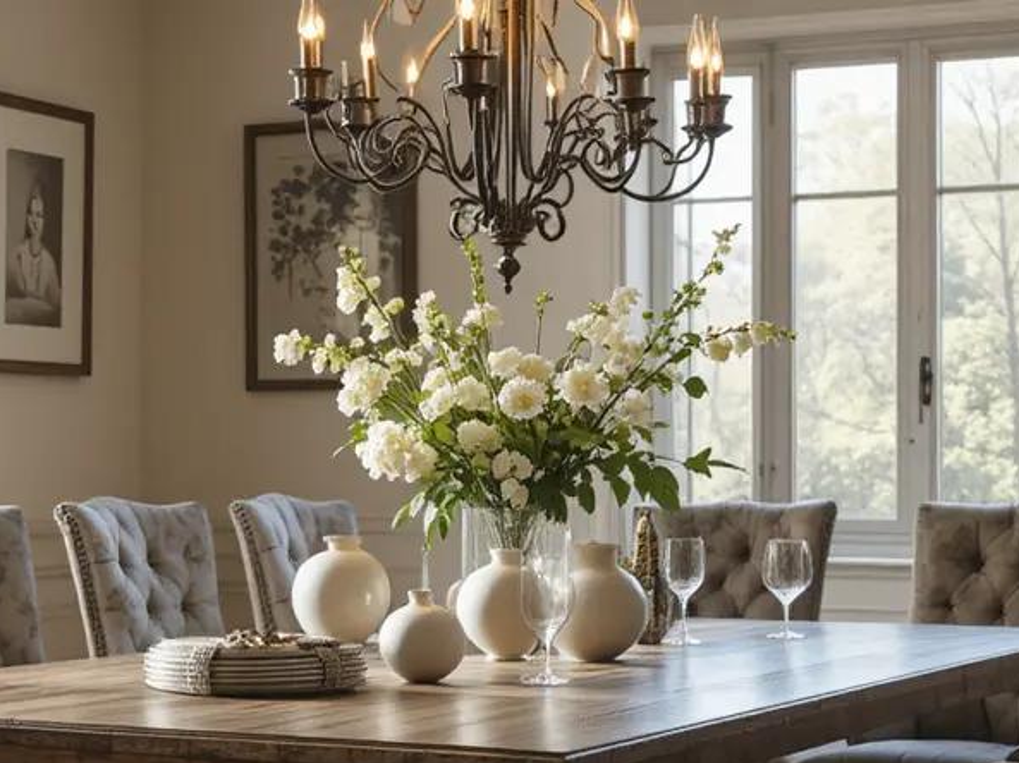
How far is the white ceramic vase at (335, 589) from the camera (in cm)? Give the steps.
Edge pixels: (341, 534), (341, 643)
Actual size ≈ 17.6 cm
Size in the image = 643 - 534 = 109 px
Focal length ≈ 2350 px
Depth = focal length · actual size / size in the image = 2350 · 17.6 / 109 = 379.4 cm
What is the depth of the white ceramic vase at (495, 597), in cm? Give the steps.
Edge pixels: (492, 548), (510, 661)
Actual size ≈ 18.0 cm
Size in the image = √((510 - 492)² + (661 - 548)²) = 114 px
Depth = focal length · actual size / size in the image = 2350 · 18.0 / 114 = 371.1 cm
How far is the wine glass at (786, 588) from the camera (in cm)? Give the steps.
Edge pixels: (787, 538), (787, 639)
Actual size ≈ 18.2 cm
Size in the image = 639 - 538 = 101 px
Depth = focal length · actual size / size in the image = 2350 · 18.2 / 101 = 423.5 cm
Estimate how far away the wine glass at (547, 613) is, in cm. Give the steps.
Edge pixels: (547, 521), (547, 685)
Actual size ≈ 23.3 cm
Size in the image = 685 - 521 = 164 px
Depth = focal length · actual size / size in the image = 2350 · 23.3 / 164 = 333.9 cm
